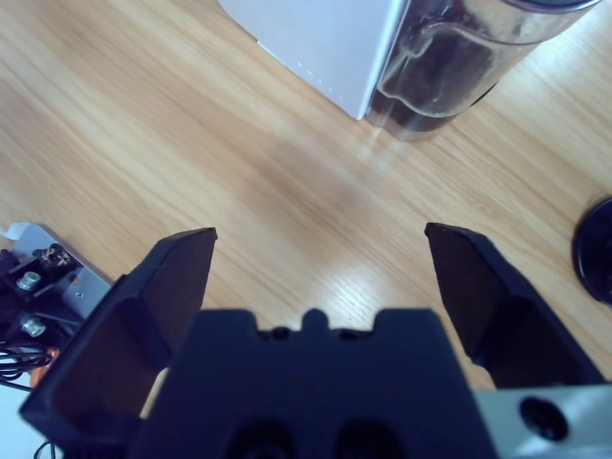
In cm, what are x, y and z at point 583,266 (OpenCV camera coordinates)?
(25.3, 2.2, 26.1)

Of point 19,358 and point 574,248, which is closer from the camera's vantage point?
point 19,358

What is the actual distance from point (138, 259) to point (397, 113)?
269 millimetres

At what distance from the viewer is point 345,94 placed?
0.237m

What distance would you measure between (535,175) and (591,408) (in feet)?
0.958

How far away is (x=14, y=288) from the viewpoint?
0.231 meters

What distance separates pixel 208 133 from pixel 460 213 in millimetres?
251

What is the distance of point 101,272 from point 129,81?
18.6cm

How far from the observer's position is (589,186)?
267 millimetres

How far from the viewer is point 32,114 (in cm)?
27.3

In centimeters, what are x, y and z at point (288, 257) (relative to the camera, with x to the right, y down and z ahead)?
(-2.5, 1.4, 27.2)

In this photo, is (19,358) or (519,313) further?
(19,358)

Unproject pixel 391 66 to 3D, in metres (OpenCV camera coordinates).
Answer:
(0.050, -0.115, 0.184)

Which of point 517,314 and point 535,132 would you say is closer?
point 517,314

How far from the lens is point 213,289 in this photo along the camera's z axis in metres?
0.273

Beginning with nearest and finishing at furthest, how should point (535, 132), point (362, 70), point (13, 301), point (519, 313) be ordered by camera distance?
point (519, 313), point (362, 70), point (13, 301), point (535, 132)

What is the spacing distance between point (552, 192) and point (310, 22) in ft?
0.860

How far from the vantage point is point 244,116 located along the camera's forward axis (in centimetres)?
27.1

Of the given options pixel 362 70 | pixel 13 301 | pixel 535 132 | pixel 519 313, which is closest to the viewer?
pixel 519 313

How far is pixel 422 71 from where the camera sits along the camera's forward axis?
0.171 m

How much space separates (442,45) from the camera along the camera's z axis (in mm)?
145

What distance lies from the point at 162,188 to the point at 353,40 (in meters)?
0.209

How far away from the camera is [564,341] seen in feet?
0.199
